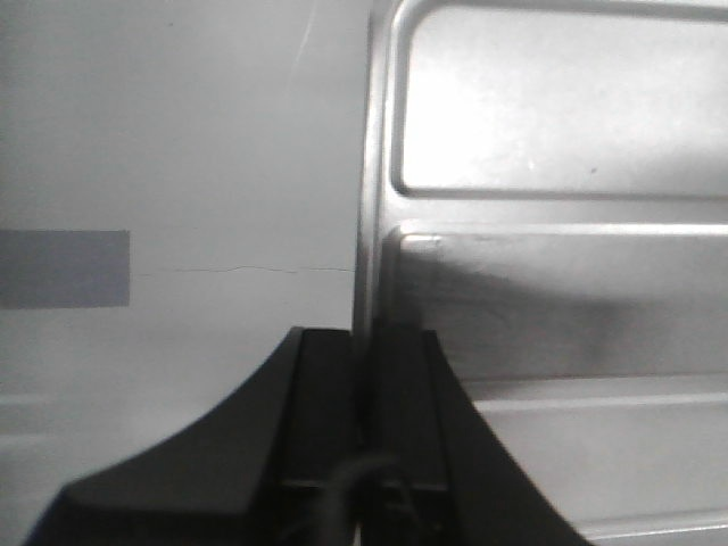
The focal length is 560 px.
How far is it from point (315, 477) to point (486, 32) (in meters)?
0.09

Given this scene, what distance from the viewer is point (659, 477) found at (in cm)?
15.1

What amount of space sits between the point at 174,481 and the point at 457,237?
79 millimetres

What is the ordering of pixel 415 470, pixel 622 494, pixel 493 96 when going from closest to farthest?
pixel 415 470, pixel 493 96, pixel 622 494

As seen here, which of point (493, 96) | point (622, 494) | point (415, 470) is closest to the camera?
point (415, 470)

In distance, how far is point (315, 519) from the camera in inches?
2.81

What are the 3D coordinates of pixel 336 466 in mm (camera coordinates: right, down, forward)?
(-2, 30, 76)

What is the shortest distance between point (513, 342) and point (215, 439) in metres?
0.08

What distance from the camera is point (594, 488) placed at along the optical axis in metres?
0.15

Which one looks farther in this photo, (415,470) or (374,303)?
(374,303)

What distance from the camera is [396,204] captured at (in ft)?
0.39

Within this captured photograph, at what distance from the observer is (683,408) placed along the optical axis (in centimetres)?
14.1

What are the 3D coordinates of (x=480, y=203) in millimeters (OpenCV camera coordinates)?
(28, -10, 122)

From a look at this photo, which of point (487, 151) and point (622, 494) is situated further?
point (622, 494)

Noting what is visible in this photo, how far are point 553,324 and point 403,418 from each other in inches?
2.30

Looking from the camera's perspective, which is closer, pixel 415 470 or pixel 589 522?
pixel 415 470

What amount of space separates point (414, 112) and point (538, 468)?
0.10 metres

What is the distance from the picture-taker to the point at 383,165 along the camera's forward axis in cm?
11.8

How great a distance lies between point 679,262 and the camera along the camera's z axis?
12.8cm

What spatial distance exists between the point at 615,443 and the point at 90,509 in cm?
12.9

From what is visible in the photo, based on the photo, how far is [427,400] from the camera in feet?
0.29

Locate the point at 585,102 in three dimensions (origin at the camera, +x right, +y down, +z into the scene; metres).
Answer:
(0.050, -0.031, 0.120)

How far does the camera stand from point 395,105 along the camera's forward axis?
11.9 centimetres
